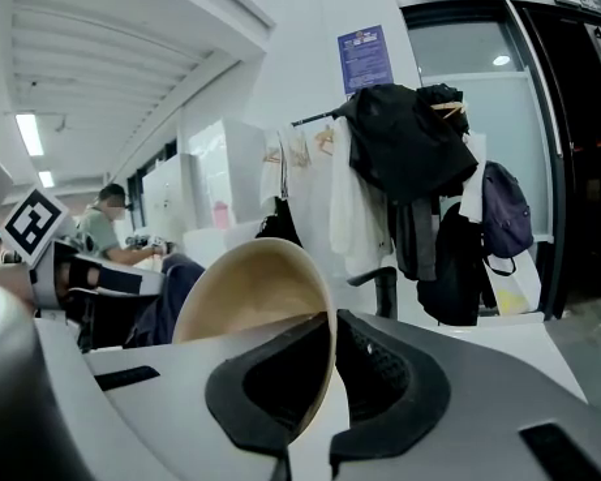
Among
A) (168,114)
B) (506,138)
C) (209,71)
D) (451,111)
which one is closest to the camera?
(451,111)

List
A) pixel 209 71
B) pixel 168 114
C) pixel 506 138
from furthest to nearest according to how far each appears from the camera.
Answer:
pixel 168 114
pixel 209 71
pixel 506 138

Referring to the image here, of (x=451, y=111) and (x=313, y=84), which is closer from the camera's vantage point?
(x=451, y=111)

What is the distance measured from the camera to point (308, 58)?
1019 mm

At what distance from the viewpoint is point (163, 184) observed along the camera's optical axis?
142.5 centimetres

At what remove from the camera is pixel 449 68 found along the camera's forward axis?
0.859 meters

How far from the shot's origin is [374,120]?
62.4 centimetres

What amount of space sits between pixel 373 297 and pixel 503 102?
1.656 m

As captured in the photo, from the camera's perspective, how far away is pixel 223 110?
4.959 ft

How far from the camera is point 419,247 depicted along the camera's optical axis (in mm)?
682

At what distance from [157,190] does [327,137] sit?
1.439 m

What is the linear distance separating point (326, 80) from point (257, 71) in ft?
2.211

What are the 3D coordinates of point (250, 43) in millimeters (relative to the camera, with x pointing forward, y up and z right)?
(1075, 1456, -443)

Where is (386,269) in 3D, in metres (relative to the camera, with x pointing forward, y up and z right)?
(0.337, -0.055, 0.155)

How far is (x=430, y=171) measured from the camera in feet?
1.709

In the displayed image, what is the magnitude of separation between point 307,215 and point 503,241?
1080 millimetres

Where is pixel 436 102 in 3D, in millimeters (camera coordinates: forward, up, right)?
(531, 527, 505)

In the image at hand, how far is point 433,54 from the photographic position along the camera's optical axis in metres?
0.885

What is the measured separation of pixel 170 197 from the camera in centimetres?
139.8

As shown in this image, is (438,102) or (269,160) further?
(269,160)

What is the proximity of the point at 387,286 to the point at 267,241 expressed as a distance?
28.1 centimetres

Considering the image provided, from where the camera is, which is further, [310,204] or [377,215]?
[310,204]

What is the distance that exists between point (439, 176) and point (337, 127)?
467mm
